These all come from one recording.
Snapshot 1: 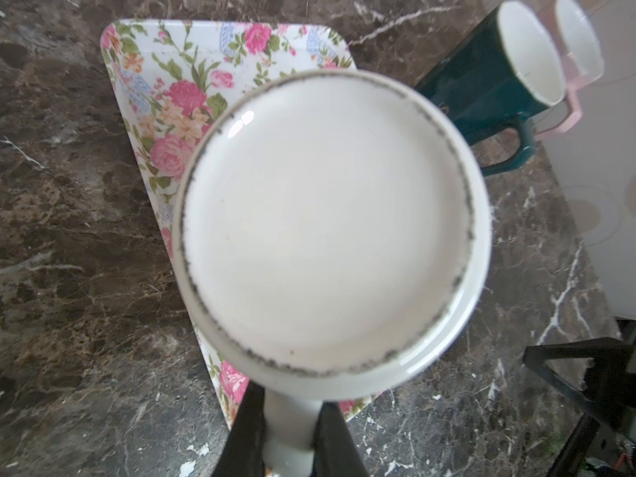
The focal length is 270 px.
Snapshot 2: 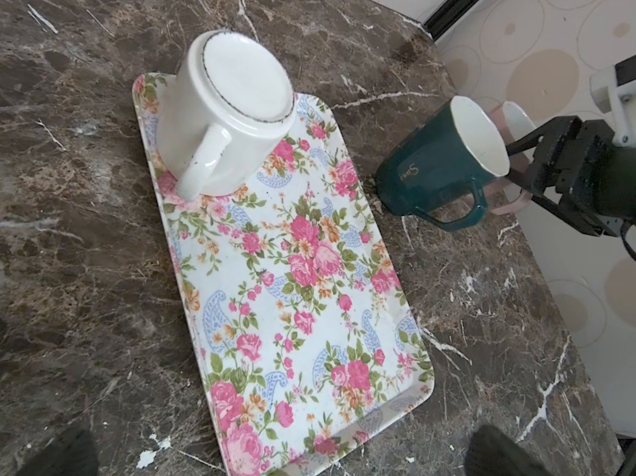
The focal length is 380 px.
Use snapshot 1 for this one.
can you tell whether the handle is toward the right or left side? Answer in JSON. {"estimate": "right"}
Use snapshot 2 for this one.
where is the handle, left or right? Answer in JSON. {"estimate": "left"}
